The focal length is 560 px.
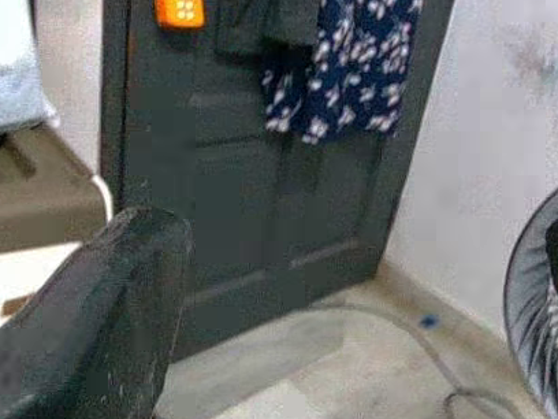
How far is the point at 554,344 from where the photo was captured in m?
0.428

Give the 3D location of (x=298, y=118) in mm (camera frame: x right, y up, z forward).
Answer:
(36, 158, 962)

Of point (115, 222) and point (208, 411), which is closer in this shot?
point (115, 222)

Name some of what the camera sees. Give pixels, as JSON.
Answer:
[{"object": "dark door", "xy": [260, 185]}]

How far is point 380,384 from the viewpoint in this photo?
116.3 centimetres

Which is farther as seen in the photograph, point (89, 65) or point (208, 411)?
point (208, 411)

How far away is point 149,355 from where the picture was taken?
0.268ft

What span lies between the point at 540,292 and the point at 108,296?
43.3 centimetres

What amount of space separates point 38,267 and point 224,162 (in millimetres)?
667

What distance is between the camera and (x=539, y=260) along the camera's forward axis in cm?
42.5

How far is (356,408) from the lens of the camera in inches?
43.20

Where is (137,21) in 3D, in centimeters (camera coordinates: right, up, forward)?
(-19.6, 26.2, 78.5)

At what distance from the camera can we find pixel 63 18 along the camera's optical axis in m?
0.725

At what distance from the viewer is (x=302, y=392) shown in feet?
3.673

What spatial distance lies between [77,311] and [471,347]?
136.1cm

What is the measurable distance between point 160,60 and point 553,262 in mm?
800

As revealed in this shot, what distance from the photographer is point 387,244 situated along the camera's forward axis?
1.446 m

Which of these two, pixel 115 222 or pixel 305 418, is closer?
pixel 115 222
